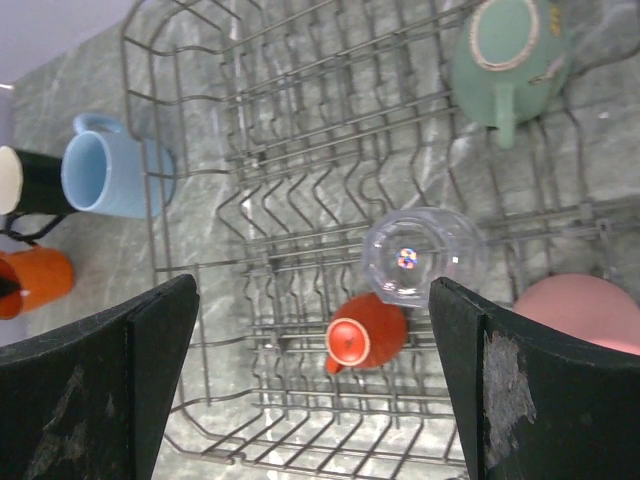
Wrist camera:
An arrow in the image starts at the pale green cup located at column 505, row 50 and ends at the tiny orange cup located at column 365, row 340. Ignoring vertical movement, which way does it point, left or right? left
If I tell a helper to swap the pale green cup located at column 505, row 50 with the tiny orange cup located at column 365, row 340, in which direction would they carry the tiny orange cup located at column 365, row 340 across the image, right or left? right
